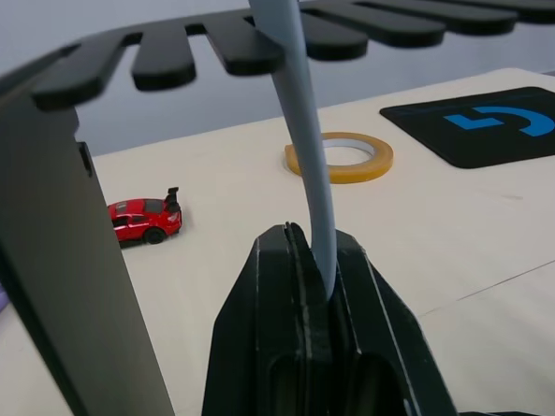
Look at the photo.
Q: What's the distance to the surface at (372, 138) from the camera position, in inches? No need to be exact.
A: about 17 inches
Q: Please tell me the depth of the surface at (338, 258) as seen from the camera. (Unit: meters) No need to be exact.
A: about 0.07 meters
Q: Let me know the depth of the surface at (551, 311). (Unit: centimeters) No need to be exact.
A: about 22 centimeters
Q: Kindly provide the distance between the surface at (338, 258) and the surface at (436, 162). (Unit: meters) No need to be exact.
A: about 0.36 meters
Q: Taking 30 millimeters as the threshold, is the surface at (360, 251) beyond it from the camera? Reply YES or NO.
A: YES
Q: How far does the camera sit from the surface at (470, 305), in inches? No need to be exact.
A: about 9 inches
